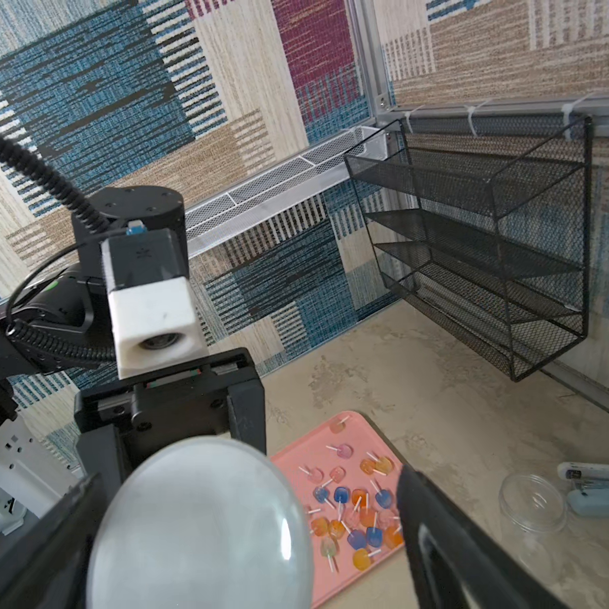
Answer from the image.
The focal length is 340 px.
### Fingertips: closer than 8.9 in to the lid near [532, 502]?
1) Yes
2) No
2

